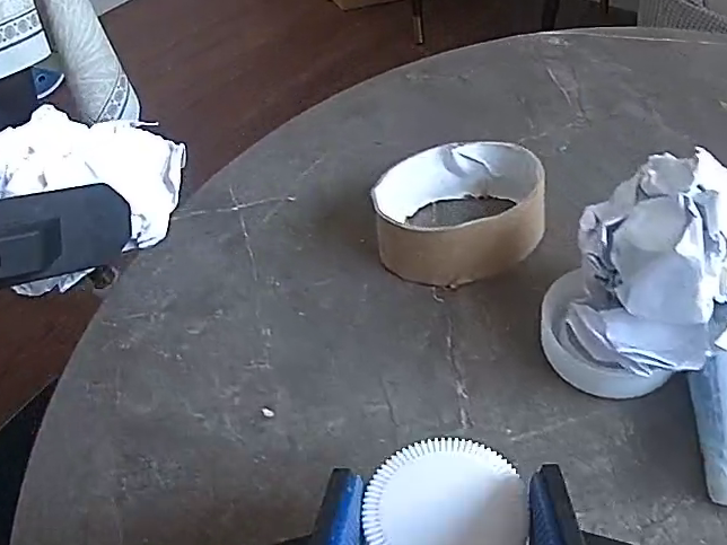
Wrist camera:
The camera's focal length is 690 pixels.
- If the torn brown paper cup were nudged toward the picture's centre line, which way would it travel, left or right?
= left
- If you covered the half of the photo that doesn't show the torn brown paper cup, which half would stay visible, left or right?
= right
